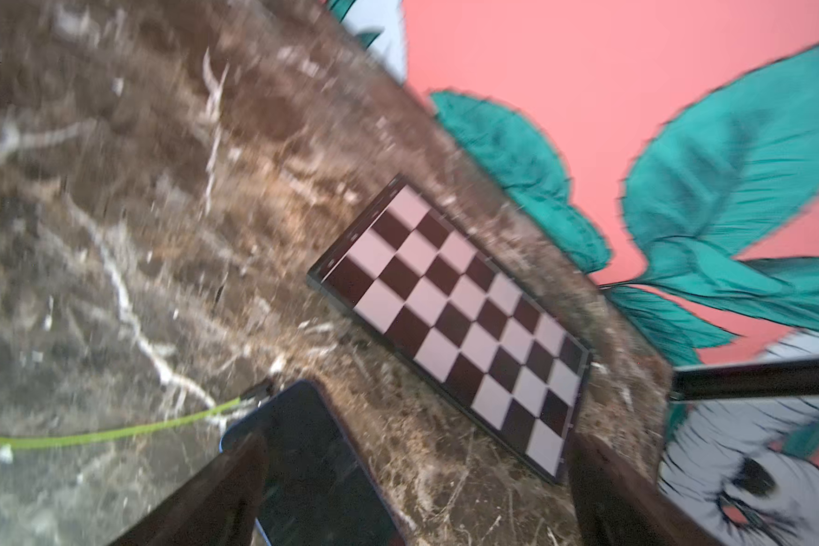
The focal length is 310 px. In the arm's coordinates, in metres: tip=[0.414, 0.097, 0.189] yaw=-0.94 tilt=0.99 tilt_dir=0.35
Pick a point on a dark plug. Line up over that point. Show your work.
Dark plug: pixel (259, 390)
Spot straight below the gripper: (325, 446)
Offset right in the picture: about -0.053 m
Offset up in the picture: about 0.035 m
Picture right, in the arm's axes = (cos(yaw), sin(yaw)) = (cos(-0.94), sin(-0.94)) = (0.590, -0.808)
Picture up, in the arm's axes = (-sin(yaw), cos(yaw)) = (0.808, 0.590)
Move = offset right * picture right + offset up * picture up = -0.053 * (0.590, -0.808) + 0.035 * (0.808, 0.590) = (-0.003, 0.063) m
New position = tip + move = (0.414, 0.097) + (-0.003, 0.063) = (0.411, 0.160) m
Length of the move = sqrt((-0.003)^2 + 0.063^2) = 0.063 m
Lined up already (within 0.02 m)? 0.063 >= 0.02, so no
